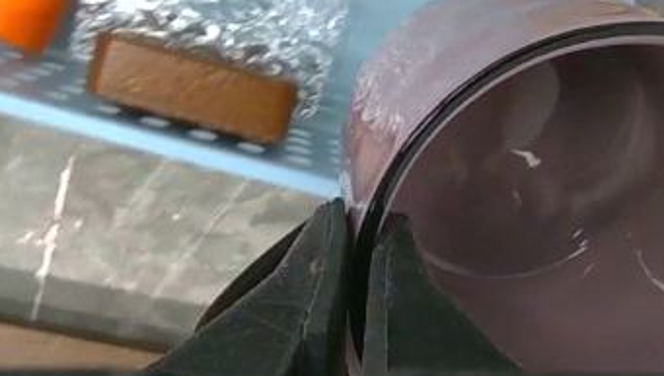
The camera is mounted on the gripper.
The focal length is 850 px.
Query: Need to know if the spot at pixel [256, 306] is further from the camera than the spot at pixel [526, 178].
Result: No
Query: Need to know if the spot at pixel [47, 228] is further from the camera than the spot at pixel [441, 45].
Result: Yes
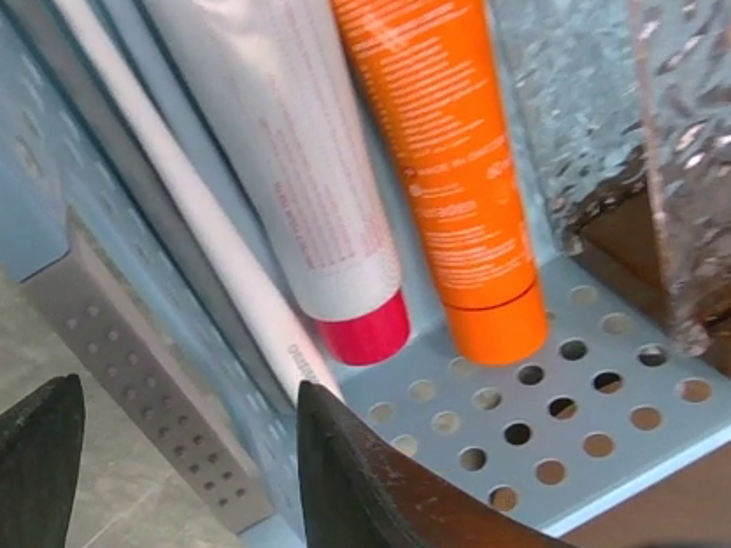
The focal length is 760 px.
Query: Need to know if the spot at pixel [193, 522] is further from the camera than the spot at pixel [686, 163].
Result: Yes
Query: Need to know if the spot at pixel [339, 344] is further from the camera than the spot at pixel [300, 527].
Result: Yes
